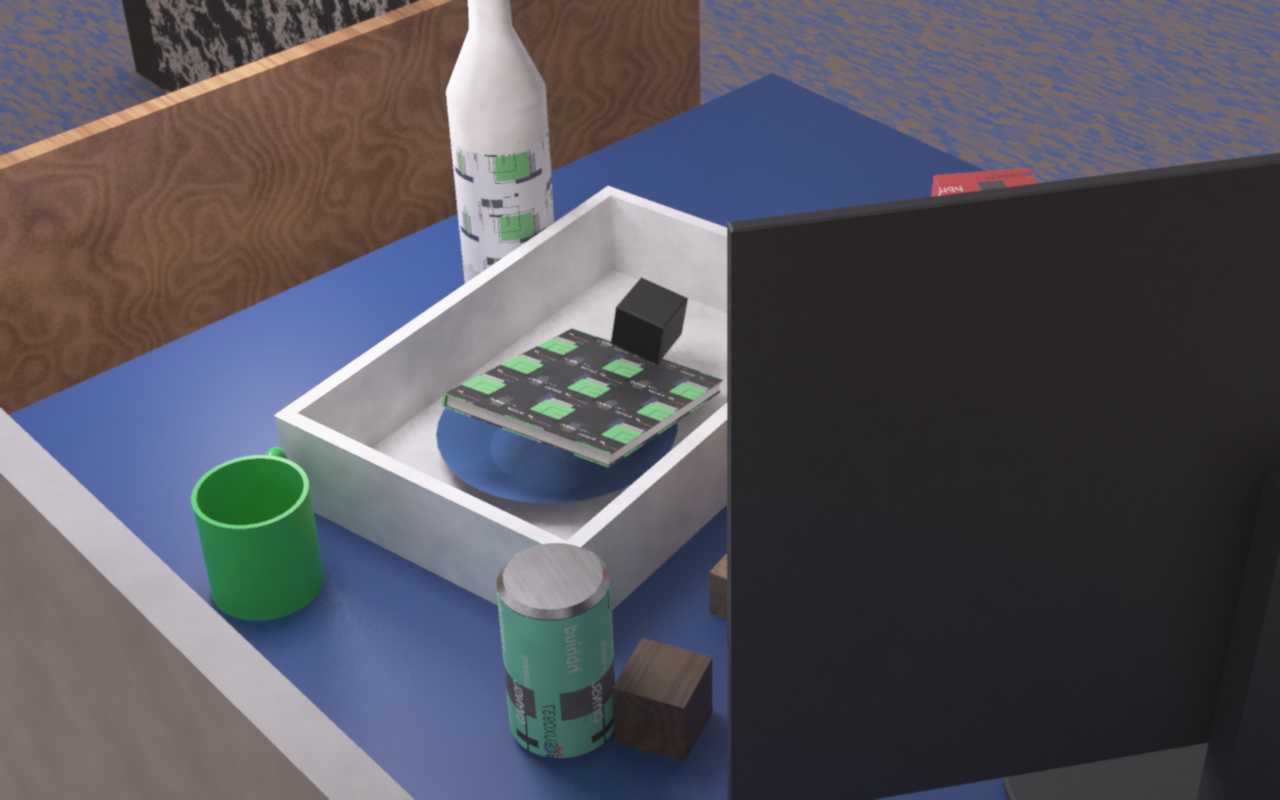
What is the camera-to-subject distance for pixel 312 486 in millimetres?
1335

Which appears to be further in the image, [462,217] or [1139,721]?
[462,217]

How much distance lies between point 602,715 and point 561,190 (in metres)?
0.68

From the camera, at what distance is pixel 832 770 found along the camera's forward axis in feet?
3.22

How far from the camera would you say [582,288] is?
61.48 inches

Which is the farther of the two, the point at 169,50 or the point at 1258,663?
the point at 169,50

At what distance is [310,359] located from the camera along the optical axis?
1.50m

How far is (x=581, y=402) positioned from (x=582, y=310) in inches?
8.71

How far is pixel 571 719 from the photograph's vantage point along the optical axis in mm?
1130

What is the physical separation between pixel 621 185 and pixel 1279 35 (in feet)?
8.39

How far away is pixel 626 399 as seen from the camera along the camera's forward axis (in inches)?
53.37

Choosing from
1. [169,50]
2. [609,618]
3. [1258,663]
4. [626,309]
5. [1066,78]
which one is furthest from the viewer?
[1066,78]

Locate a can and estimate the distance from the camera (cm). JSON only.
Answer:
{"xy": [557, 649], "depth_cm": 109.5}

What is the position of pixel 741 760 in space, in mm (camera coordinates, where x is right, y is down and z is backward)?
(51, 182, -963)

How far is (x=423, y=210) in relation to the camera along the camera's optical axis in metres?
1.81

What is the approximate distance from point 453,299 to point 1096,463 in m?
0.65

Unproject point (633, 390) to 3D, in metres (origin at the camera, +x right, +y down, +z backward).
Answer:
(-0.005, -0.007, -1.374)

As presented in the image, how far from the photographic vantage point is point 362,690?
3.957ft
